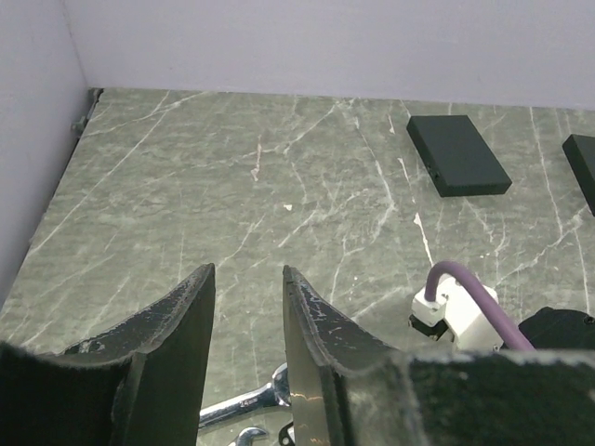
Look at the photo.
Input: Estimate how far from the lens the surface at <27, 217> is. Give it in millimeters.
Output: 500
Input: From the camera's point of view, is the surface at <60, 340> more than 900 mm away?
Output: No.
Input: Depth to the surface at <93, 196>, please. Give it in millimeters.
Output: 529
Input: Say the depth of the surface at <174, 270>. Give it in millimeters.
Output: 471
Input: How far is the surface at <501, 214> from where the picture was taken? Give it in millimeters.
Output: 587
Input: Guess how far the surface at <208, 68> is from the lens. Give it in millimeters.
Output: 685
